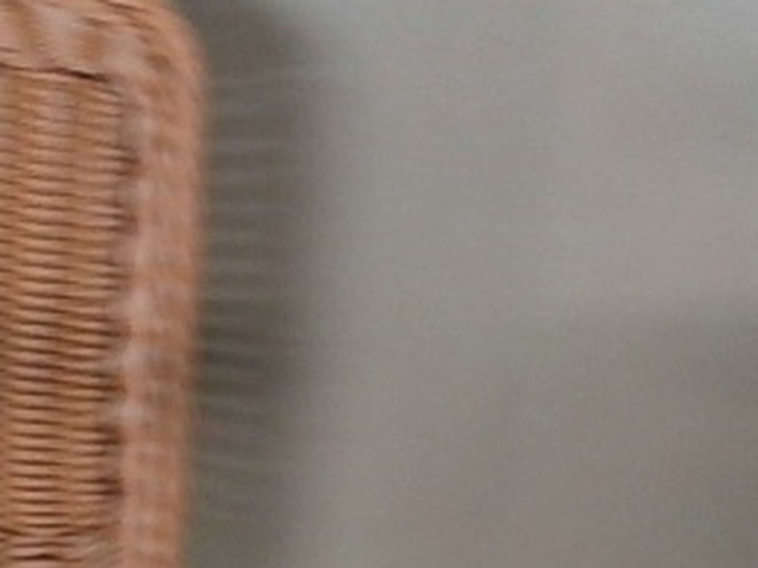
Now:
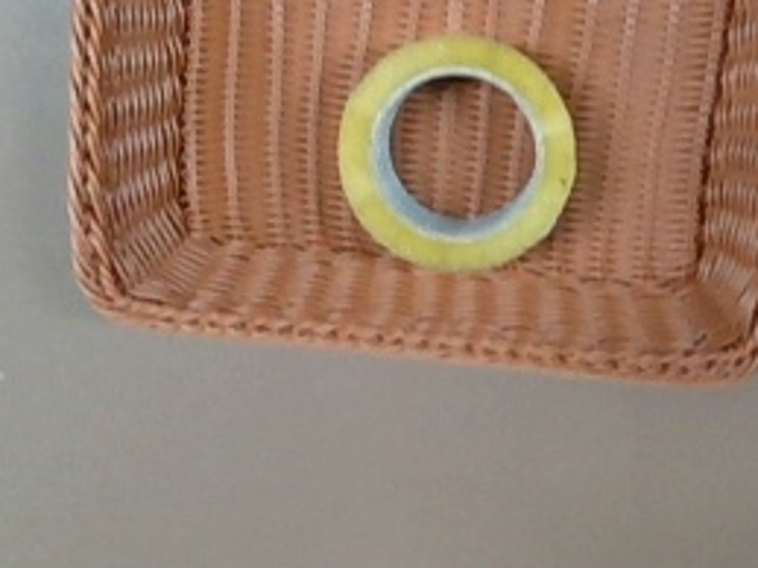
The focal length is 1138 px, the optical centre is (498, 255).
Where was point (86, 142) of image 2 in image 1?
out of view
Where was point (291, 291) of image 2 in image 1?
out of view
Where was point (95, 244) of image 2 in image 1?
out of view
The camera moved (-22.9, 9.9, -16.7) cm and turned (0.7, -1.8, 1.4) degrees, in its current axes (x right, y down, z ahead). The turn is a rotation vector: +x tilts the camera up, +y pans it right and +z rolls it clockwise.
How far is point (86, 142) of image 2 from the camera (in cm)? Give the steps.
Same point in image 1: out of view, so can't triangulate
Depth: about 53.2 cm
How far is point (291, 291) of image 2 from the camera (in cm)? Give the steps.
Same point in image 1: out of view, so can't triangulate
Depth: about 57.0 cm
